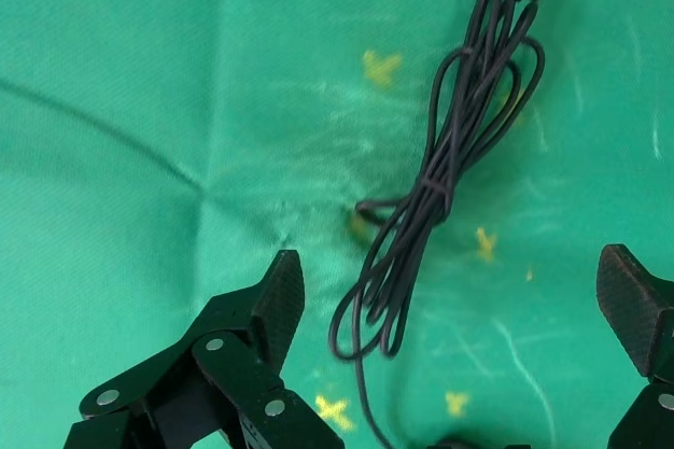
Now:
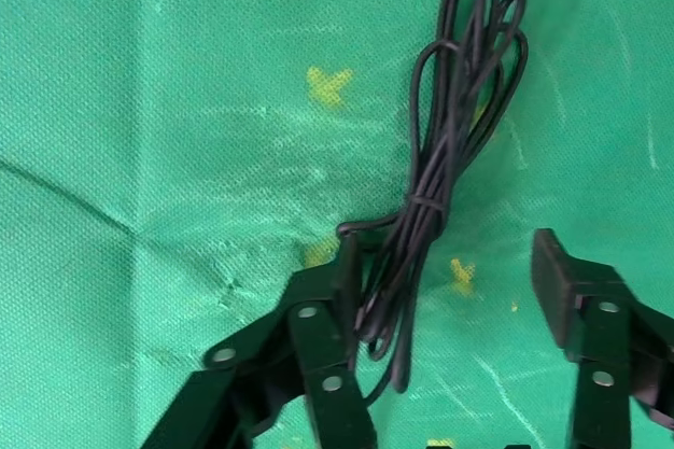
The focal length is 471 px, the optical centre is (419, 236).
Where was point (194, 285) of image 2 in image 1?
[253, 240]
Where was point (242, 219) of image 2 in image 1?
[298, 182]
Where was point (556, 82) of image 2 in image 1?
[577, 76]
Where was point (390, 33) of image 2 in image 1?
[437, 26]
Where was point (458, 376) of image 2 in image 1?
[476, 335]
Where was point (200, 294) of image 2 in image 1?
[258, 248]
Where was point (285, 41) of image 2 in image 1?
[347, 27]
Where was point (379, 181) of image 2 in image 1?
[419, 155]
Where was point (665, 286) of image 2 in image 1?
[663, 263]
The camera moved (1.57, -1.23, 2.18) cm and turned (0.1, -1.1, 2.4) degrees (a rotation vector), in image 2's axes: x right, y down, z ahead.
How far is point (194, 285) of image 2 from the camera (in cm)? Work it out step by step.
Same point in image 1: (253, 240)
Lens distortion: small
Without the rotation = (253, 240) rotated by (-0.1, 1.1, -2.4) degrees = (263, 248)
Shift in x = 263 - 194 = 69 px
Pixels from centre = 263 - 419 = -156 px
Depth = (focal length * move right - pixels from centre * move ahead) / shift = (471 * 1.57 - (-156) * 2.18) / 69 = (739.47 - (-340.08)) / 69 = 1079.55 / 69 = 15.6 cm
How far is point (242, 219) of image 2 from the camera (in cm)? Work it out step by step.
Same point in image 1: (298, 182)
Lens distortion: small
Without the rotation = (298, 182) rotated by (-0.1, 1.1, -2.4) degrees = (305, 188)
Shift in x = 305 - 242 = 63 px
Pixels from centre = 305 - 419 = -114 px
Depth = (focal length * move right - pixels from centre * move ahead) / shift = (471 * 1.57 - (-114) * 2.18) / 63 = (739.47 - (-248.52)) / 63 = 987.99 / 63 = 15.7 cm
